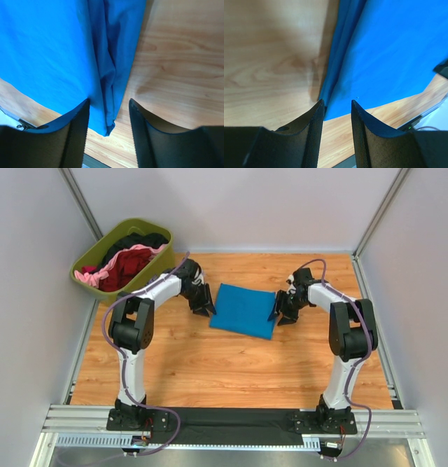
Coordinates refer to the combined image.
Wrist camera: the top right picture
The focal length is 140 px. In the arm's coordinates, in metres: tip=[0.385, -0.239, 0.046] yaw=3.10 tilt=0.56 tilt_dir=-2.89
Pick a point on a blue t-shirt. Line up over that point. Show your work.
Blue t-shirt: pixel (381, 52)
Going straight down, the gripper lands at: (329, 94)
Offset right in the image ≈ 0.064 m
Offset up in the image ≈ 0.040 m
Image right, in the arm's axes = (cos(yaw), sin(yaw)) = (cos(3.10), sin(3.10)) = (-0.999, 0.042)
Image up, in the arm's axes = (-sin(yaw), cos(yaw)) = (-0.042, -0.999)
Move = offset right · image right + offset up · image up = 0.064 · (-0.999, 0.042) + 0.040 · (-0.042, -0.999) = (-0.066, -0.037) m
Target = tip + move = (0.385, -0.239) + (-0.066, -0.037) = (0.319, -0.276) m
Length of the move = √((-0.066)² + (-0.037)²) = 0.076 m
Lined up before moving (within 0.02 m)? 0.076 ≥ 0.02, so no
